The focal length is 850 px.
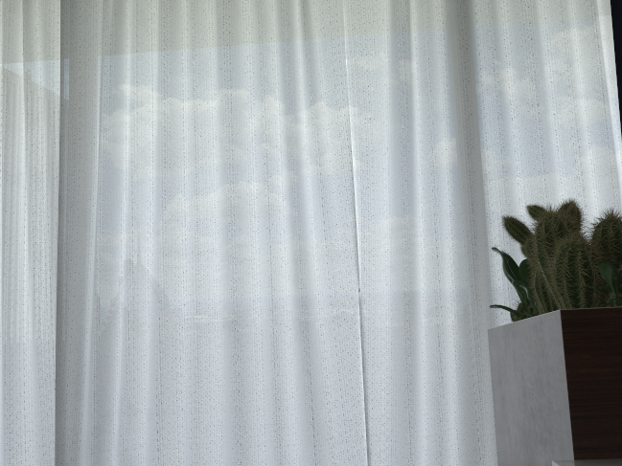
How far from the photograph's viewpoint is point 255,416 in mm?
2984

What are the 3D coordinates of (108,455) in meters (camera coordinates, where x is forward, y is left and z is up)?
(3.02, 0.72, -0.79)

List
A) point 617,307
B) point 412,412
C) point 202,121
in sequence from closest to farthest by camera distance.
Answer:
point 617,307 → point 412,412 → point 202,121

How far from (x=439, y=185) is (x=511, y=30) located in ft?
2.12

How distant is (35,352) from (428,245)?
1484mm

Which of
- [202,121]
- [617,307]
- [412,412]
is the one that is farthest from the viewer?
[202,121]

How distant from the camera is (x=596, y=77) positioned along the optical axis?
297 centimetres

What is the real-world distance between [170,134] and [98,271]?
56 centimetres

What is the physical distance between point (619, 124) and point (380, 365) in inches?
47.1

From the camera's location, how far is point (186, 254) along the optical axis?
310 centimetres

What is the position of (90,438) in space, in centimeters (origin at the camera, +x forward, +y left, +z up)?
(297, 77, -72)

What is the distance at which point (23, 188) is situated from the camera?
323 cm

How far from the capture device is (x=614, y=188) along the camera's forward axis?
2.90m

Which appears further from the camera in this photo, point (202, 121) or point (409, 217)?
point (202, 121)

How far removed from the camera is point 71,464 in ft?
9.94

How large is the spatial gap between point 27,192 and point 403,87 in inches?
57.5

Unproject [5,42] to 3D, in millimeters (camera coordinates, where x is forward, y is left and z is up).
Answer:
(3247, 1185, 740)

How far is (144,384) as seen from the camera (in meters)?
3.06

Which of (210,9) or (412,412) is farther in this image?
(210,9)

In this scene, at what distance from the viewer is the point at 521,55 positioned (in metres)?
3.02

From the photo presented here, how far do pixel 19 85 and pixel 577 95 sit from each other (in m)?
2.11

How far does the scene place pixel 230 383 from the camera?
117 inches

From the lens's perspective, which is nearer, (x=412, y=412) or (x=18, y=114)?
(x=412, y=412)
